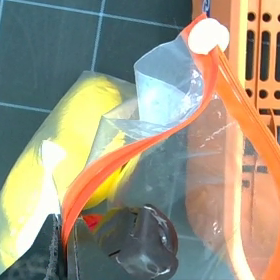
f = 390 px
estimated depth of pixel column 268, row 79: 0.427 m.
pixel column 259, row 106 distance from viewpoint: 0.423 m.
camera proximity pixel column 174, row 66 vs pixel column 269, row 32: Pixel column 174, row 66.
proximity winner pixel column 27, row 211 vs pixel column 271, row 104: Pixel column 27, row 211.
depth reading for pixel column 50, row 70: 0.405 m.
